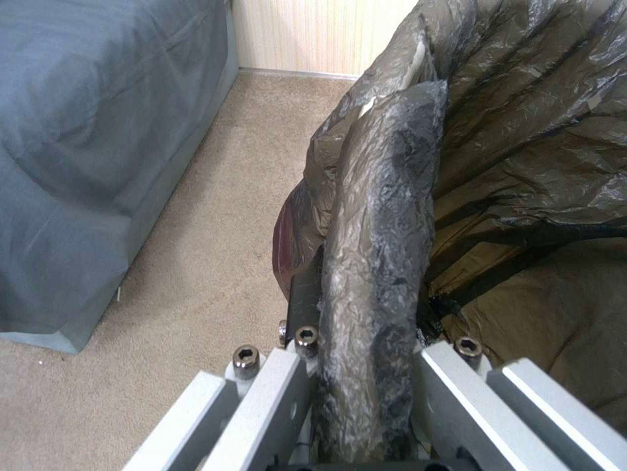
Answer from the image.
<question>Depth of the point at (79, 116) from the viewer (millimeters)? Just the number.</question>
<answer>431</answer>
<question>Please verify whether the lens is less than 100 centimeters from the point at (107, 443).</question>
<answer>yep</answer>
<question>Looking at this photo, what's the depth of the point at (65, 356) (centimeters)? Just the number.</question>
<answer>55</answer>
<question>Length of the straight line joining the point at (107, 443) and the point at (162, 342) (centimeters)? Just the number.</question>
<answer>13</answer>
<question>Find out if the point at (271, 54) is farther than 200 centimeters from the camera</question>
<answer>nope</answer>
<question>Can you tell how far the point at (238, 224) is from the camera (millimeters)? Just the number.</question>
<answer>702</answer>
